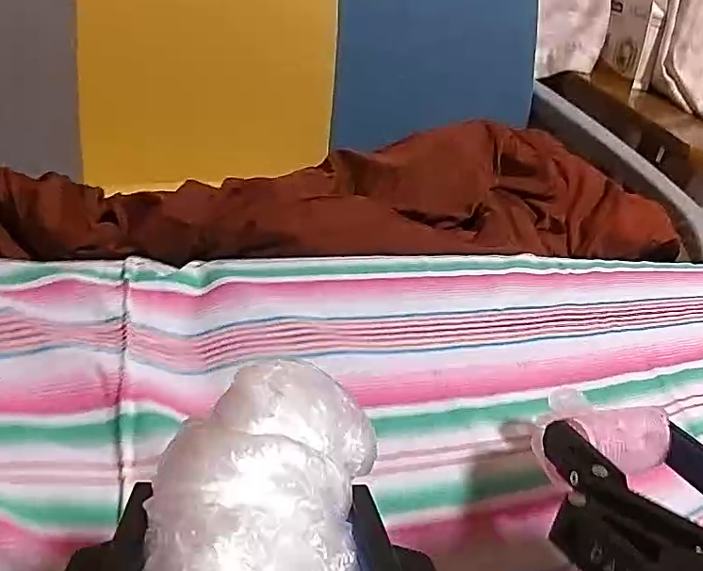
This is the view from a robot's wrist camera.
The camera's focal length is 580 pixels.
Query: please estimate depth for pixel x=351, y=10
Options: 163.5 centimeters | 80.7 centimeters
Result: 80.7 centimeters
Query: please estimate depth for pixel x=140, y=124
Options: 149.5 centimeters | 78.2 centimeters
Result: 78.2 centimeters
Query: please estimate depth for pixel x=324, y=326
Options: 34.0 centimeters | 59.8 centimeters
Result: 34.0 centimeters
